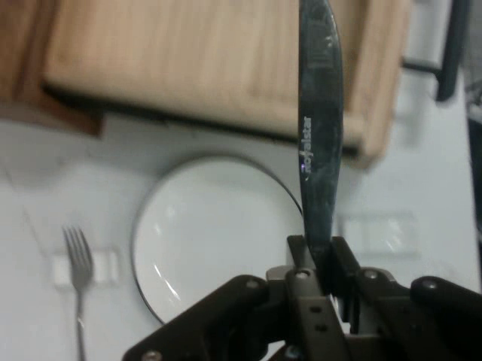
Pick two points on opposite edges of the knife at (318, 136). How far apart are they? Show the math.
Real size ≈ 1.6 cm
Edges: (298, 136), (343, 136)
Size in the image = 343 - 298 = 45 px
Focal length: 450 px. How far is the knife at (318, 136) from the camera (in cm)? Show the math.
Depth = focal length · real size / size in the image = 450 · 1.6 / 45 = 16.0 cm
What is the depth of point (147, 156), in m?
0.488
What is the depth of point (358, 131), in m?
0.368
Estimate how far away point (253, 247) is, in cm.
46.0
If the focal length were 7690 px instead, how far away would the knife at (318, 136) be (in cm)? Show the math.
Depth = focal length · real size / size in the image = 7690 · 1.6 / 45 = 273.4 cm
